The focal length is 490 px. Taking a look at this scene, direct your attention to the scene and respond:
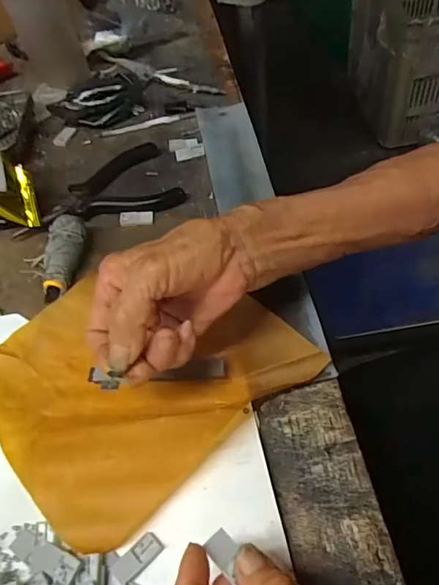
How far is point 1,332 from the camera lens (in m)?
0.39

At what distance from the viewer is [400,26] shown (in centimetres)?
135.4

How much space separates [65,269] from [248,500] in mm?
237

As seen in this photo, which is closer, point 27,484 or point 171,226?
point 27,484

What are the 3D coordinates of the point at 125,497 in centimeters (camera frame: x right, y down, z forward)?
(-5.4, 12.0, 27.3)

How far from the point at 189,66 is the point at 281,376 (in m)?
0.44

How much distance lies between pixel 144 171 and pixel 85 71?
21.0cm

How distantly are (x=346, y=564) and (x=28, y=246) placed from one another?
1.181 feet

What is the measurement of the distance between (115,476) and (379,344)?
2.802ft

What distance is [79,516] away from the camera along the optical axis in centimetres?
27.0

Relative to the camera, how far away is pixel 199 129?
525 millimetres

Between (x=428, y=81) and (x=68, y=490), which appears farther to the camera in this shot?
(x=428, y=81)

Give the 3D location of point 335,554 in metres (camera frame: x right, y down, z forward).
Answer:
(0.065, 0.148, 0.256)

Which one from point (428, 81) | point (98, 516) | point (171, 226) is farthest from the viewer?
point (428, 81)

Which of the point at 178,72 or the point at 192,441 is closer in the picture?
the point at 192,441

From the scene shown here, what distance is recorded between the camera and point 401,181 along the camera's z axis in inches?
12.80

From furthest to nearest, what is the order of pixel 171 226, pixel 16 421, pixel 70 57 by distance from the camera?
pixel 70 57
pixel 171 226
pixel 16 421

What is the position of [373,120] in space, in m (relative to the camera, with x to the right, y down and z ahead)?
(0.455, -0.494, 1.459)

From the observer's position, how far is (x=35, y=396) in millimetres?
344

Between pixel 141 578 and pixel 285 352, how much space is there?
0.16 meters

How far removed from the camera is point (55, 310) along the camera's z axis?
1.232 ft

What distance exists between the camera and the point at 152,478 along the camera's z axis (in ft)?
0.91

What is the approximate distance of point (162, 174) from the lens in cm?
49.6
